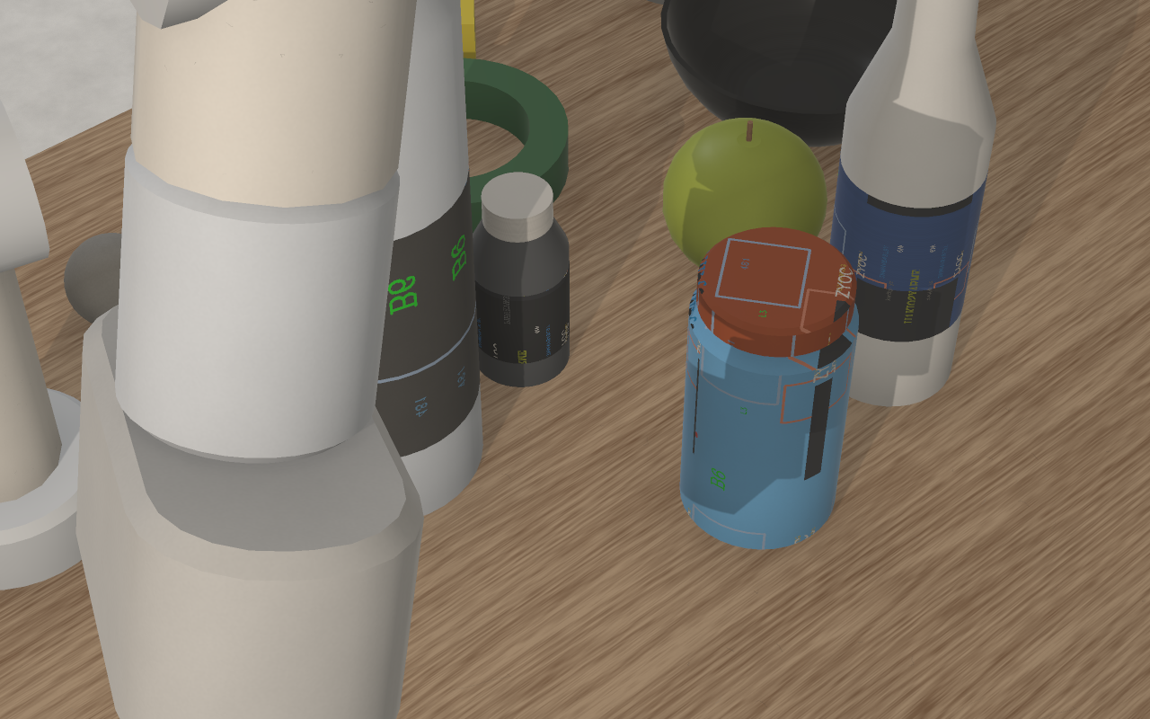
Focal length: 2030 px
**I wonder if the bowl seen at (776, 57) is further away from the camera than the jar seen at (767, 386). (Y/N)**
Y.

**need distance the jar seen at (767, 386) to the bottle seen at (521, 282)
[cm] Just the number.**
14.1

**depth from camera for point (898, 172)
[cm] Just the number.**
79.6

